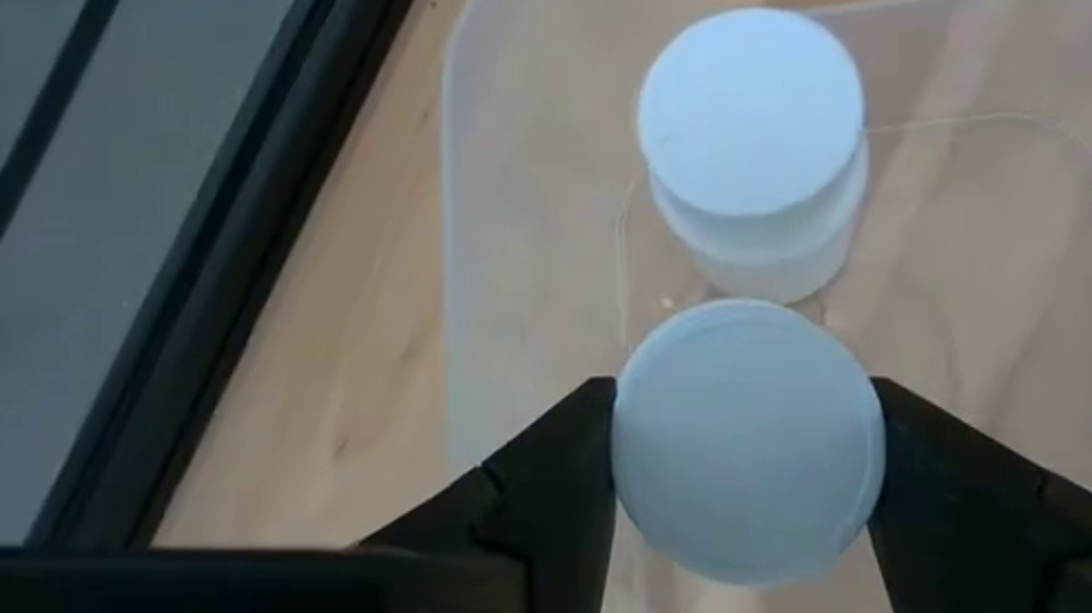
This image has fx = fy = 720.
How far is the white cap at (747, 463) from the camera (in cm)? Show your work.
True size ≈ 4.0 cm
Edge pixels: (747, 299), (747, 583)
Size in pixels = 583 - 299 = 284 px
Depth = focal length * true size / size in pixels = 720 * 4.0 / 284 = 10.1 cm
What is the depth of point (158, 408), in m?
0.193
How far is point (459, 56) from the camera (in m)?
0.211
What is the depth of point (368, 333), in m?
0.200
